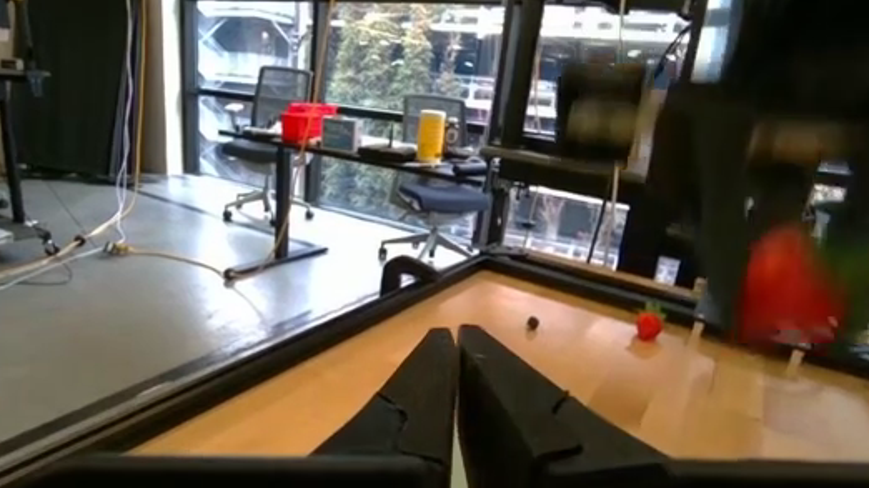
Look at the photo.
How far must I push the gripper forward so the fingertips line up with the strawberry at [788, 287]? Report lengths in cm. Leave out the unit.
7.6

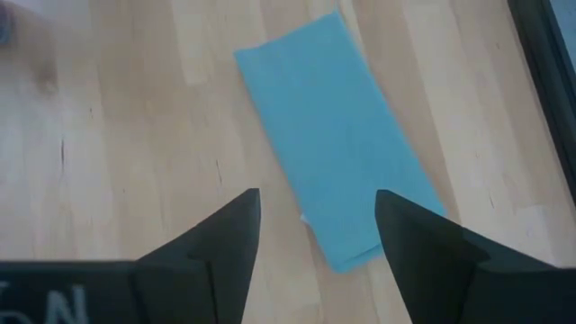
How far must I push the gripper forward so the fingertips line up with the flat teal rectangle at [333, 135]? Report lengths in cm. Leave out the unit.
17.0

